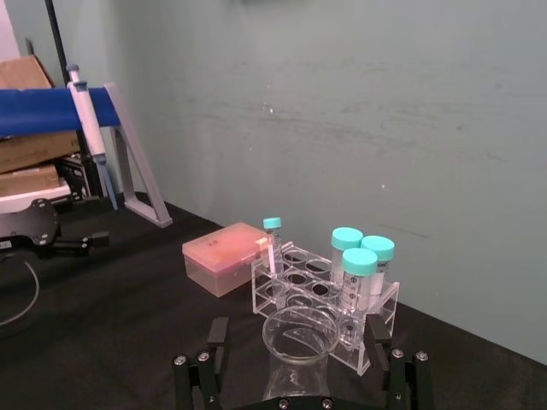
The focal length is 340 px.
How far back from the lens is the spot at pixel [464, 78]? Approximately 56.2cm.
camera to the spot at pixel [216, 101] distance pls It's roughly 100.6cm from the lens.
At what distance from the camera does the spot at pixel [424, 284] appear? 72.5cm.
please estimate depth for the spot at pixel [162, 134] Close to 127.4cm.
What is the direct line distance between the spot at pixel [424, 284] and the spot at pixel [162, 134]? Roughly 102.5cm.
